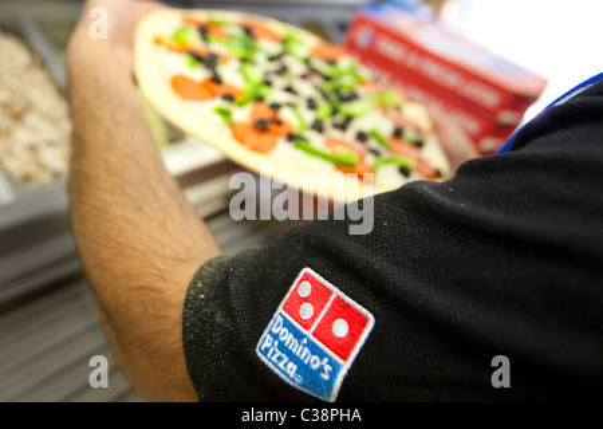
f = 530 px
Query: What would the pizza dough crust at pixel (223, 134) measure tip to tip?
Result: ~30.7 cm.
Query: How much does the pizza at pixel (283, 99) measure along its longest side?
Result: ~36.5 cm.
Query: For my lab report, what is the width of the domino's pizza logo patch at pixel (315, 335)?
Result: ~5.1 cm.
